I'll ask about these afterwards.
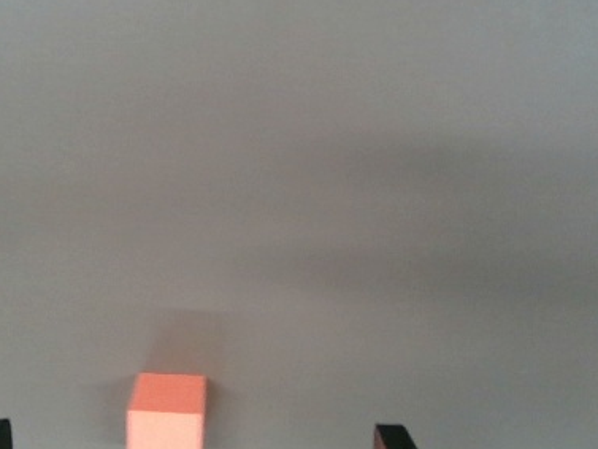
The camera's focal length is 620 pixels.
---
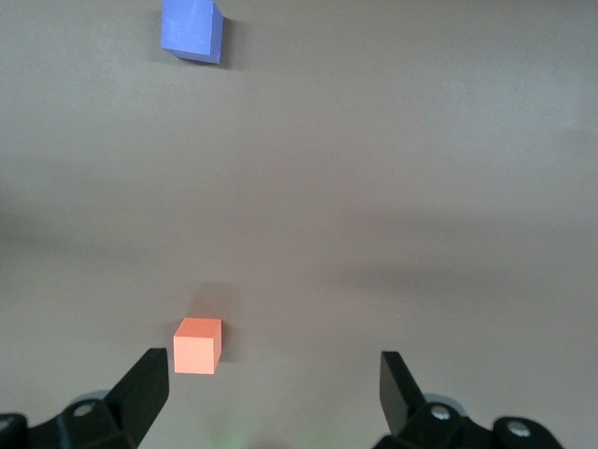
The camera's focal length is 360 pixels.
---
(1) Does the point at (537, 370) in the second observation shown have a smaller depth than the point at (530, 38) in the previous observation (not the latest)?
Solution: no
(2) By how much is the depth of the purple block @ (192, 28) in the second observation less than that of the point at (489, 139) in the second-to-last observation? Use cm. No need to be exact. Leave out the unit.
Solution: 8
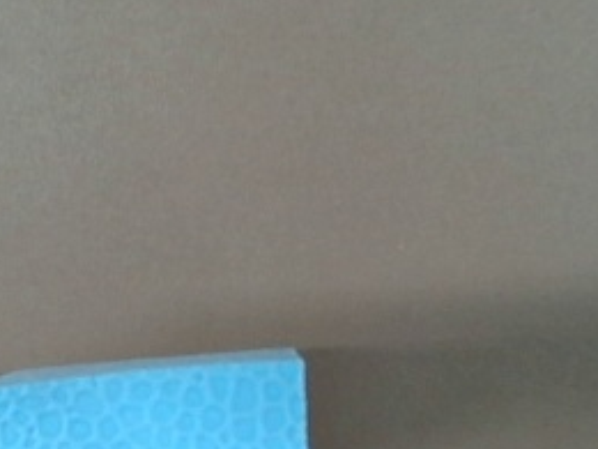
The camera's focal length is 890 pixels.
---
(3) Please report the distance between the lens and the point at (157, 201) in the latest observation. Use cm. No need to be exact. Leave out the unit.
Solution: 20
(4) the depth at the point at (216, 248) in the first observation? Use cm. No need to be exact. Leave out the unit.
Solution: 52
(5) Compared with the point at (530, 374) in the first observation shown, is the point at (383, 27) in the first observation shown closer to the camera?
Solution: yes
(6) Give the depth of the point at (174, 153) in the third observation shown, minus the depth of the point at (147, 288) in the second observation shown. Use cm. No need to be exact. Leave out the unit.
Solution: -37
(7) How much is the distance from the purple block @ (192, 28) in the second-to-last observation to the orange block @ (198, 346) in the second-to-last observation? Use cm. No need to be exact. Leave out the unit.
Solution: 43
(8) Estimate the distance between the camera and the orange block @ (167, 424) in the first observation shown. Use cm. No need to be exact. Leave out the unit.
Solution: 51
